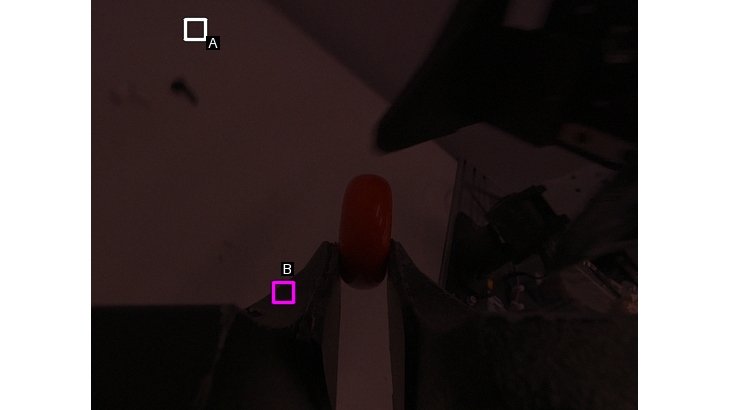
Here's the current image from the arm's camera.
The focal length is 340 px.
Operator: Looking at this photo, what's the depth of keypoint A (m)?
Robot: 0.464
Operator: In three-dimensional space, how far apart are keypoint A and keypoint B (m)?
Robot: 0.511
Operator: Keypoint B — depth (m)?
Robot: 0.089
